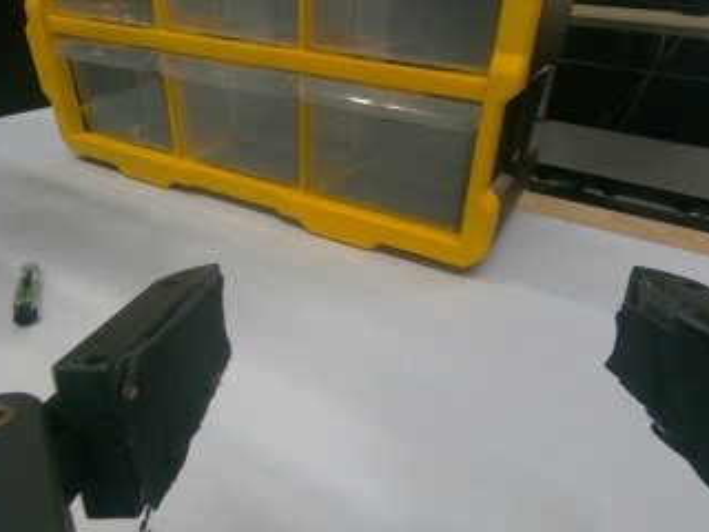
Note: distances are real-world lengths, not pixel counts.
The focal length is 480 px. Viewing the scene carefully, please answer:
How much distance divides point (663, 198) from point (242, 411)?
5.972 feet

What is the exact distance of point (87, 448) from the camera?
6.5 cm

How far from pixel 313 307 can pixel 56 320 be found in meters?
0.13

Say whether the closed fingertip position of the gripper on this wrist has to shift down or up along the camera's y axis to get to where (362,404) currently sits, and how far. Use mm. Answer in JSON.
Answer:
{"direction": "down", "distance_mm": 55}

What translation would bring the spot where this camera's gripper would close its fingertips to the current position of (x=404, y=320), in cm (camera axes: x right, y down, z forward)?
(1.5, 2.4, 15.5)

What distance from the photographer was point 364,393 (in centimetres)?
22.0

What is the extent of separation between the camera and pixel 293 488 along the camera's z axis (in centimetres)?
17.9

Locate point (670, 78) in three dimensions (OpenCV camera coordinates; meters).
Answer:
(0.972, -0.577, 1.435)

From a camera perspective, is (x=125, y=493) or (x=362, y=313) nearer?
(x=125, y=493)

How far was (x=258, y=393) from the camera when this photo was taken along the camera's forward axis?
8.60 inches

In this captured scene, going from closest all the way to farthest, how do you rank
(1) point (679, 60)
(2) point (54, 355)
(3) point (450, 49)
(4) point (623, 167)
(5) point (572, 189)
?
(2) point (54, 355)
(3) point (450, 49)
(1) point (679, 60)
(4) point (623, 167)
(5) point (572, 189)

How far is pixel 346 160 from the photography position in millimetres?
320

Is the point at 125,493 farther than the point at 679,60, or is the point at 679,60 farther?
the point at 679,60

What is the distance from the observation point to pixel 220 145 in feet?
1.22

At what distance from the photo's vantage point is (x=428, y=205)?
0.30m

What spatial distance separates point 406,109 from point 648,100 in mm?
1577

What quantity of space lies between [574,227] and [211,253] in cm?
27.3

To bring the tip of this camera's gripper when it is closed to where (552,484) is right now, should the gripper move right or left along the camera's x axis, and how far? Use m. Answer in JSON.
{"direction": "right", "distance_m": 0.064}

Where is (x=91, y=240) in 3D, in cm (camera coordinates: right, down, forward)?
(-17.6, -1.7, 32.8)

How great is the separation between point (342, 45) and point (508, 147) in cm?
11.9

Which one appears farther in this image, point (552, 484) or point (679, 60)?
point (679, 60)

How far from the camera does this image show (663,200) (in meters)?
1.62

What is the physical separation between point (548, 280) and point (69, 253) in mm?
307

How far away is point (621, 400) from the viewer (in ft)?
0.72

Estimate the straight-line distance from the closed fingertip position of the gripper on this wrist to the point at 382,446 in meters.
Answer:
0.11

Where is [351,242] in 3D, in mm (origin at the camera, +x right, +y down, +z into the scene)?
(-2, -16, 332)

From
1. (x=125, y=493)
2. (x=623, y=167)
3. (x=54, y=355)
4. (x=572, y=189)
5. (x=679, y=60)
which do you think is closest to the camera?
(x=125, y=493)
